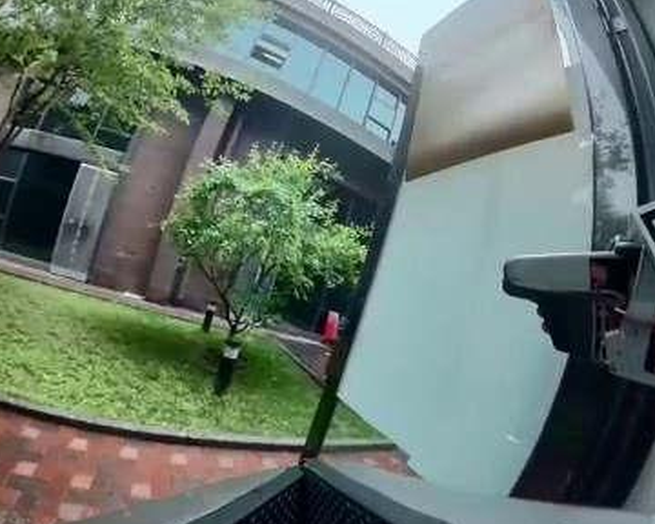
point (486, 201) camera depth - 63.3 centimeters
true distance point (51, 410) to the door at (472, 321) - 202.5 centimeters
measured depth of the door at (472, 321) - 55.9 centimeters
line length point (46, 282) to point (60, 404) - 410.7 centimeters
camera-to-point (408, 281) distance - 78.1 centimeters
point (60, 404) camera depth - 105.9 centimeters
viewer distance to point (40, 275) - 367.3 centimeters
